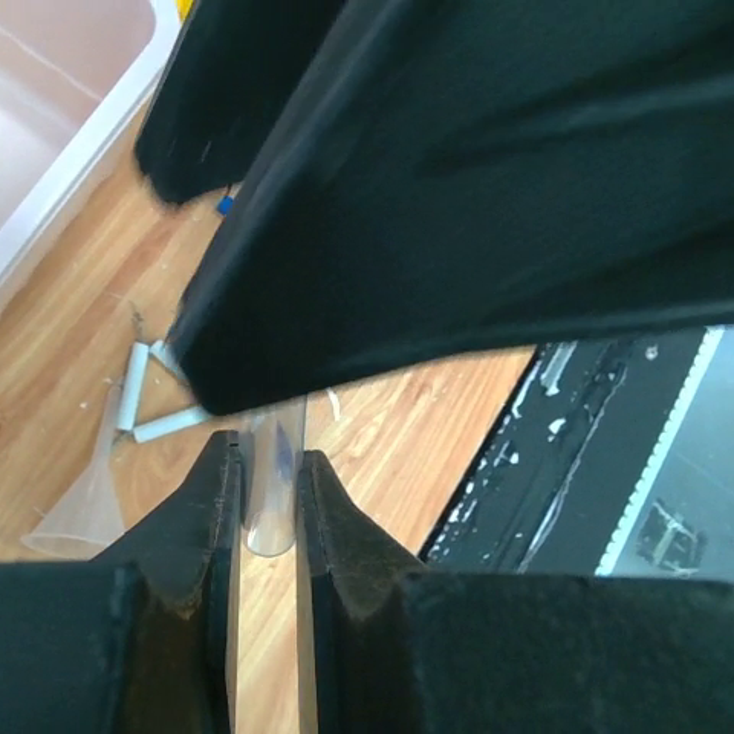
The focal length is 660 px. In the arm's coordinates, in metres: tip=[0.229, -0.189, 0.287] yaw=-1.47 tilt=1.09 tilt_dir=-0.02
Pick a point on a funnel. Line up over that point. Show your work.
Funnel: pixel (80, 526)
Where the gripper would land: (176, 487)
Offset right in the image ≈ -0.055 m
Offset up in the image ≈ -0.024 m
Image right, in the arm's axes = (cos(yaw), sin(yaw)) = (cos(-1.47), sin(-1.47)) = (0.101, -0.995)
Image up, in the arm's axes = (-sin(yaw), cos(yaw)) = (0.995, 0.101)
Move = offset right × image right + offset up × image up = -0.055 × (0.101, -0.995) + (-0.024) × (0.995, 0.101) = (-0.029, 0.052) m
Target = tip + move = (0.229, -0.189) + (-0.029, 0.052) = (0.200, -0.137) m
Length of the move = √((-0.029)² + 0.052²) = 0.060 m
Lined up before the move (within 0.02 m)? 0.060 ≥ 0.02, so no
